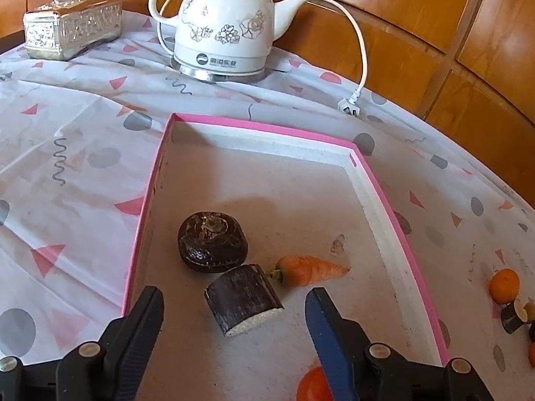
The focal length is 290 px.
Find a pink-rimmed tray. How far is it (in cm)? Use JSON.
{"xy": [374, 187], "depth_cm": 23.9}
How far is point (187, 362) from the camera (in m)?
0.139
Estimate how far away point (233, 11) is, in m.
0.318
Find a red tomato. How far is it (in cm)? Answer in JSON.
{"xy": [314, 395], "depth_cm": 11.9}
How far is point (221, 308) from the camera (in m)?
0.139
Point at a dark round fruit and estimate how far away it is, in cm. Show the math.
Location: (212, 242)
Edges: (177, 242), (247, 242)
Size in pixels = 247 - 177 = 70 px
Physical size ≈ 4.1 cm
Distance = focal length * physical size / size in pixels = 290 * 4.1 / 70 = 17.0 cm
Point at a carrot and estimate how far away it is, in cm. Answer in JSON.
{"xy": [310, 269], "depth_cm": 17.3}
